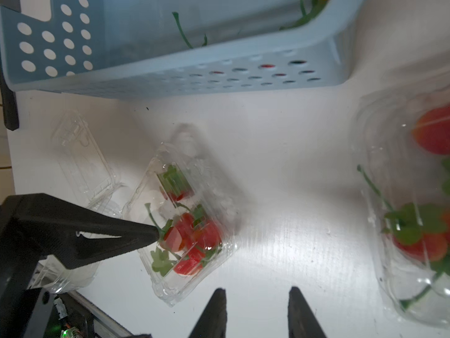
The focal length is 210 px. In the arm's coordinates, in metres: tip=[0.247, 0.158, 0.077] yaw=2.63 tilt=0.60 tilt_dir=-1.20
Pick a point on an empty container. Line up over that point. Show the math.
Empty container: pixel (79, 154)
Where the gripper would land: (293, 247)
Offset right in the picture ~ -0.303 m
Offset up in the picture ~ 0.068 m
Picture right, in the arm's axes = (cos(yaw), sin(yaw)) = (cos(2.63), sin(2.63)) = (-0.872, 0.490)
Picture up, in the arm's axes = (-sin(yaw), cos(yaw)) = (-0.490, -0.872)
Move = offset right * picture right + offset up * picture up = -0.303 * (-0.872, 0.490) + 0.068 * (-0.490, -0.872) = (0.231, -0.208) m
Target = tip + move = (0.247, 0.158) + (0.231, -0.208) = (0.478, -0.050) m
Length of the move = sqrt(0.231**2 + (-0.208)**2) = 0.311 m
Lined up before the move (within 0.02 m)? 0.311 >= 0.02, so no
